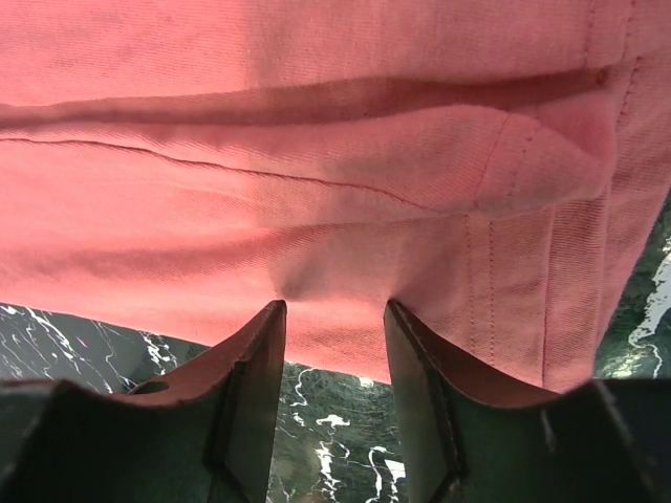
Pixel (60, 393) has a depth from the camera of 35 millimetres.
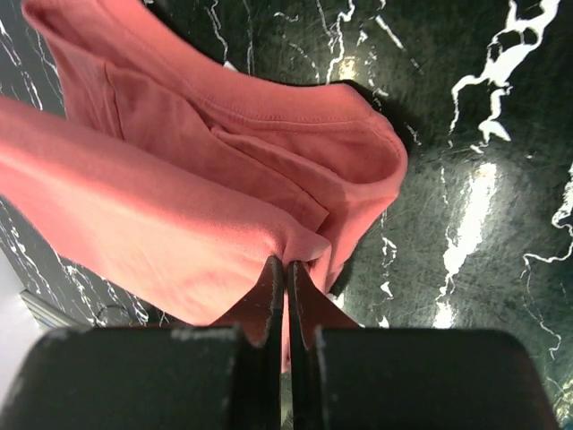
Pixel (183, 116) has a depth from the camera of 213 millimetres.
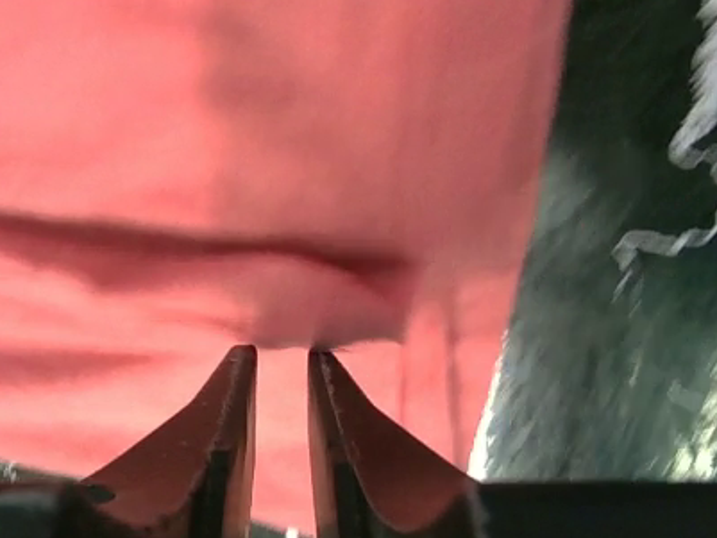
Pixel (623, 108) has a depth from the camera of 126 millimetres.
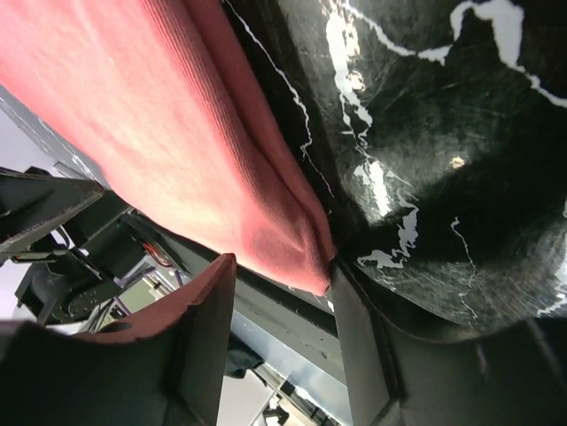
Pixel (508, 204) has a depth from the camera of 75 millimetres.
